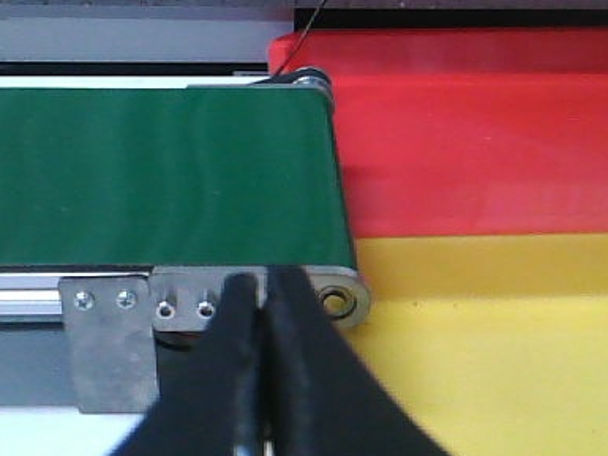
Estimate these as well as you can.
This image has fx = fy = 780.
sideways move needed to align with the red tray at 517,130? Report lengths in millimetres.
164mm to the right
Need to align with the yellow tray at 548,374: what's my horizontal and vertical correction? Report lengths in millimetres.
117mm to the right, 145mm down
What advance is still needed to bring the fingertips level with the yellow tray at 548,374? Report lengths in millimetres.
174mm
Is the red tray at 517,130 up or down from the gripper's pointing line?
down
